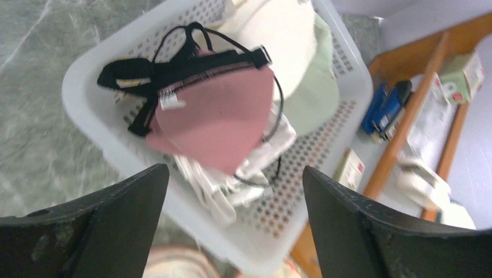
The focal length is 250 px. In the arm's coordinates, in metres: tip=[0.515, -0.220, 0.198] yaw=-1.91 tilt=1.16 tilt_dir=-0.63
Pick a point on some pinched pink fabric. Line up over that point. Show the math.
Pinched pink fabric: at (209, 131)
Where the gripper would land: (157, 177)
Gap right in the picture ≈ 0.027 m
Gap up in the picture ≈ 0.044 m
Picture right, in the arm's axes = (cos(yaw), sin(yaw)) = (cos(-1.91), sin(-1.91)) = (-0.333, -0.943)
Picture up, in the arm's axes = (-sin(yaw), cos(yaw)) = (0.943, -0.333)
Move = gap right · picture right + gap up · picture up = 0.027 · (-0.333, -0.943) + 0.044 · (0.943, -0.333) = (0.033, -0.040) m
Goal = tip + move = (0.515, -0.220) + (0.033, -0.040) = (0.548, -0.260) m
Distance to move = √(0.033² + (-0.040)²) = 0.052 m
Lined up already (within 0.02 m)? 0.052 ≥ 0.02, so no
